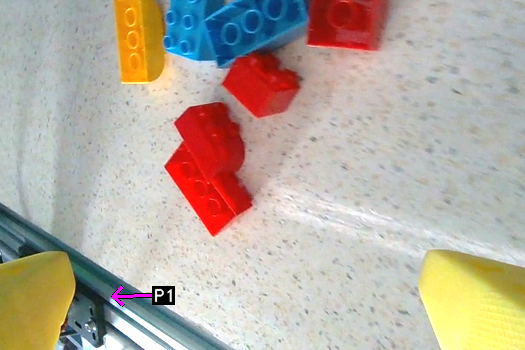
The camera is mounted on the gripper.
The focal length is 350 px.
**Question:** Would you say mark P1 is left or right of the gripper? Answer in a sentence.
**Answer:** Mark P1 lies to the gripper's left.

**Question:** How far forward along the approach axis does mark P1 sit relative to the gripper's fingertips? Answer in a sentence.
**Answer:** The remaining forward travel before the fingers are even with mark P1 is 205 millimeters.

